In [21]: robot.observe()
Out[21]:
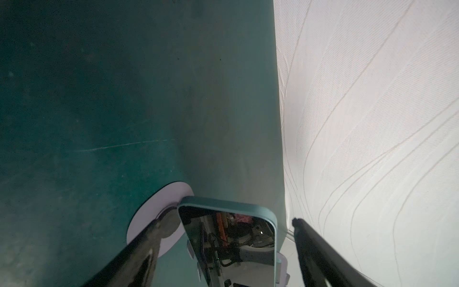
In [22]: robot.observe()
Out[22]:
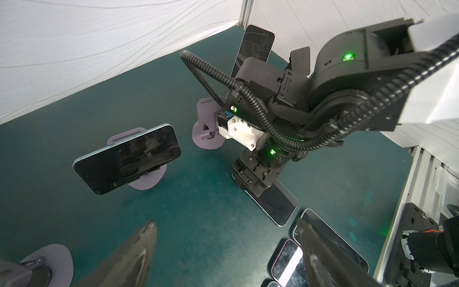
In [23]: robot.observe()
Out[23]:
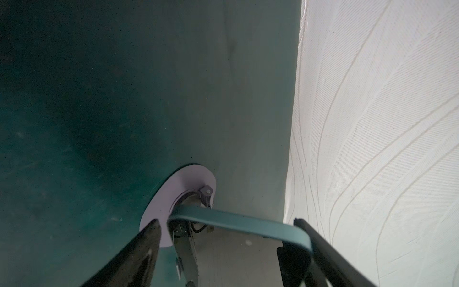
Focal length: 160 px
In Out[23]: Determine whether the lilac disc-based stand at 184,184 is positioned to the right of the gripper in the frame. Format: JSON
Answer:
{"estimate": false}
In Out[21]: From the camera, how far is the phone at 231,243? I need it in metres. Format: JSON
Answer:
{"estimate_m": 0.119}
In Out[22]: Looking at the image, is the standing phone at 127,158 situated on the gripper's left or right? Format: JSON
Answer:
{"estimate": "left"}
